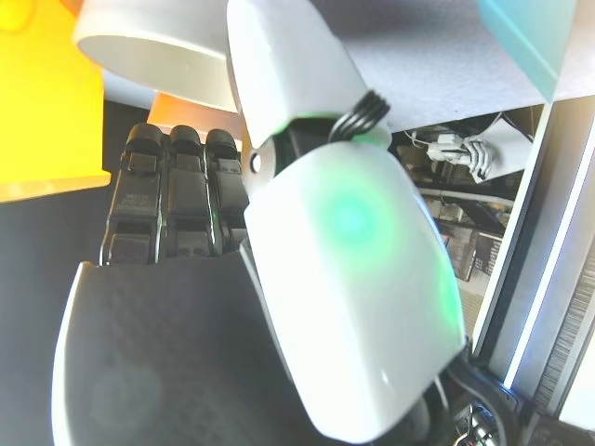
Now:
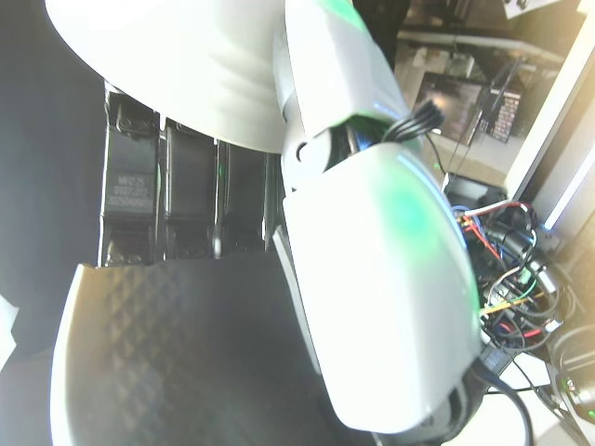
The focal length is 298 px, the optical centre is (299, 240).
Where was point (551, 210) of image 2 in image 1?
[509, 365]
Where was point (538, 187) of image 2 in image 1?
[493, 344]
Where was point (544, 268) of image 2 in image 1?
[489, 436]
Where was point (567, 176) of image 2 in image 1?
[515, 336]
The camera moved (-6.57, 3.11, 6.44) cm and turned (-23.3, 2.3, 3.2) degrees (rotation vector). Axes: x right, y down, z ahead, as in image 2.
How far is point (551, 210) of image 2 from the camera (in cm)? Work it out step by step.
Match in image 1: (509, 365)
Lens distortion: too large to triangulate
Estimated depth ≈ 40.4 cm
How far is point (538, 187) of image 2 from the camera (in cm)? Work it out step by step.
Match in image 1: (493, 344)
Lens distortion: too large to triangulate
Estimated depth ≈ 41.8 cm
